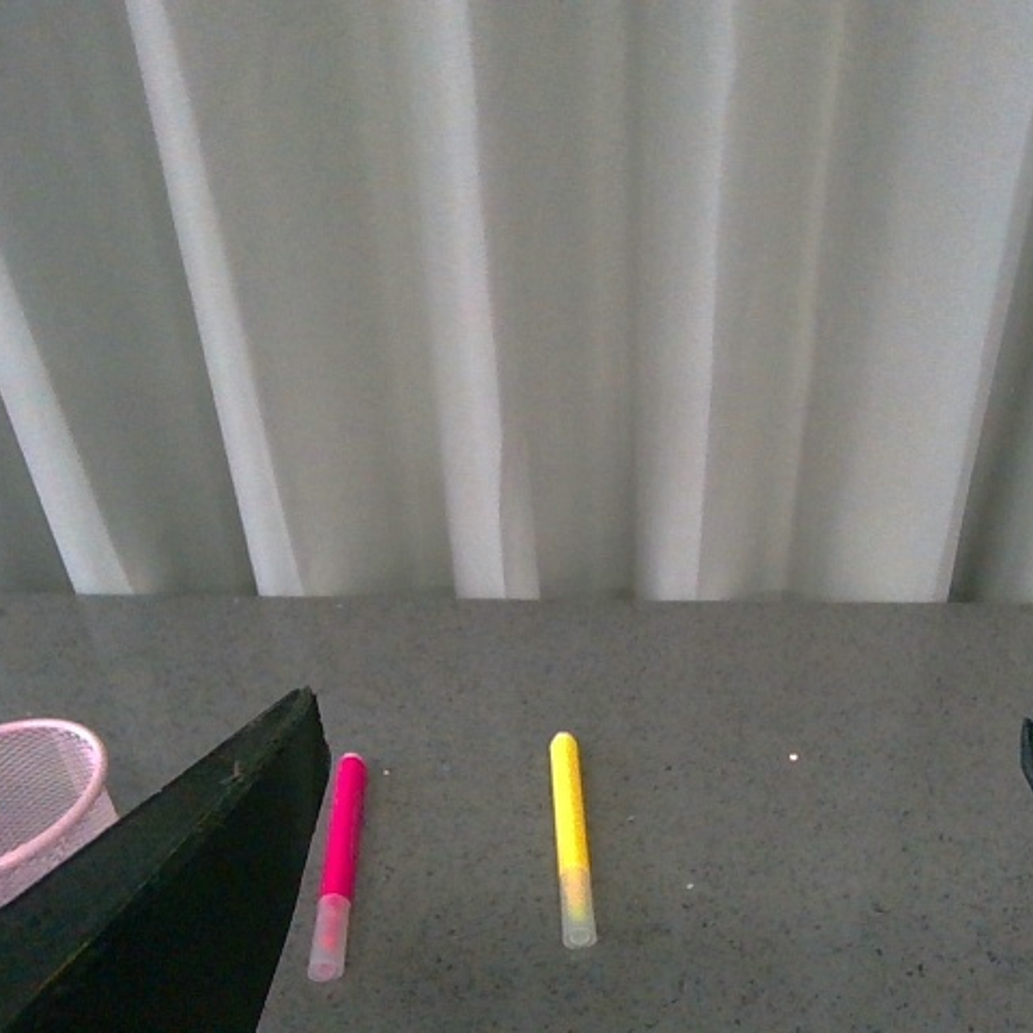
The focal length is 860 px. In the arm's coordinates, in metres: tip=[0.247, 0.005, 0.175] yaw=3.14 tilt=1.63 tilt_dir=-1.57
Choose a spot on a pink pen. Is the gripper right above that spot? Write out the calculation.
Pink pen: at (336, 861)
Where the gripper would land: below the image
Offset right in the image ≈ -0.144 m
Offset up in the image ≈ 0.225 m
Image right, in the arm's axes = (cos(yaw), sin(yaw)) = (cos(3.14), sin(3.14)) = (-1.000, 0.002)
Image up, in the arm's axes = (-sin(yaw), cos(yaw)) = (-0.002, -1.000)
Move = offset right × image right + offset up × image up = -0.144 × (-1.000, 0.002) + 0.225 × (-0.002, -1.000) = (0.144, -0.225) m
New position = tip + move = (0.247, 0.005) + (0.144, -0.225) = (0.391, -0.220) m
Length of the move = √(0.144² + (-0.225)²) = 0.267 m
Lined up (within 0.02 m)? 0.267 ≥ 0.02, so no
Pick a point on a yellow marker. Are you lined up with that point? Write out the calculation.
Yellow marker: at (573, 833)
Where the gripper would land: below the image
Offset right in the image ≈ -0.027 m
Offset up in the image ≈ 0.244 m
Image right, in the arm's axes = (cos(yaw), sin(yaw)) = (cos(3.14), sin(3.14)) = (-1.000, 0.002)
Image up, in the arm's axes = (-sin(yaw), cos(yaw)) = (-0.002, -1.000)
Move = offset right × image right + offset up × image up = -0.027 × (-1.000, 0.002) + 0.244 × (-0.002, -1.000) = (0.027, -0.244) m
New position = tip + move = (0.247, 0.005) + (0.027, -0.244) = (0.274, -0.239) m
Length of the move = √(0.027² + (-0.244)²) = 0.245 m
Lined up (within 0.02 m)? 0.245 ≥ 0.02, so no
